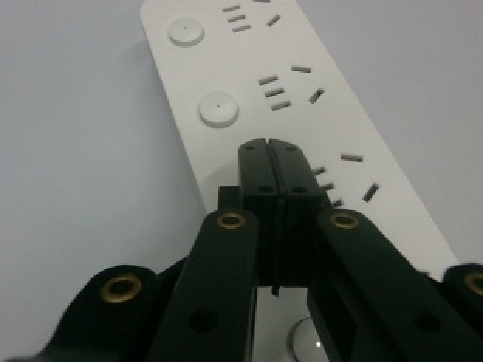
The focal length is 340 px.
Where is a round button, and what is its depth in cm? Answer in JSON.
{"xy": [219, 105], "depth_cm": 12.6}
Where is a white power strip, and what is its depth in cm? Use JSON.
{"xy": [256, 85], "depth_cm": 13.2}
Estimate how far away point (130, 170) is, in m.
0.150
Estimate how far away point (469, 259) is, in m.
0.134
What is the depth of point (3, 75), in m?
0.174
